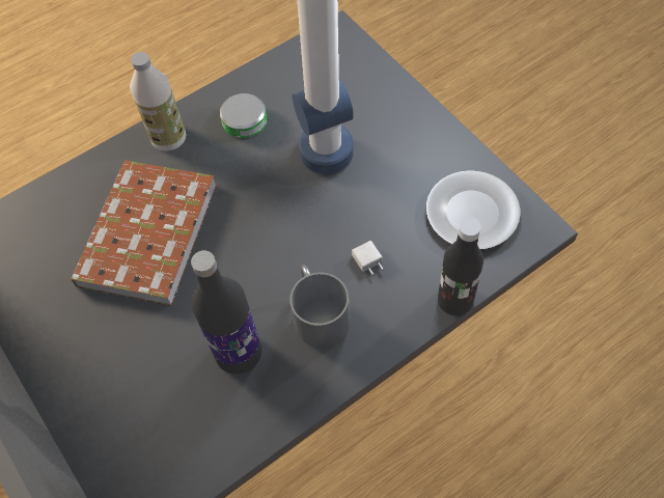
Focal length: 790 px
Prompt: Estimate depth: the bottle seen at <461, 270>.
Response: The camera is 1.16 m from the bottle seen at <461, 270>.

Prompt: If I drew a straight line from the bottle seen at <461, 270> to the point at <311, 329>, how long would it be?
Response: 0.25 m

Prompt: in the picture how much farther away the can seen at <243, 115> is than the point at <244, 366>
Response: The can seen at <243, 115> sits 0.23 m further back.

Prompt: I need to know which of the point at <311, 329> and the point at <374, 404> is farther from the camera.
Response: My answer is the point at <374, 404>.

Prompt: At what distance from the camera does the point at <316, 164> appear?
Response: 1.42 m.

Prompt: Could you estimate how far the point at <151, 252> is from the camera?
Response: It's about 1.34 m away.

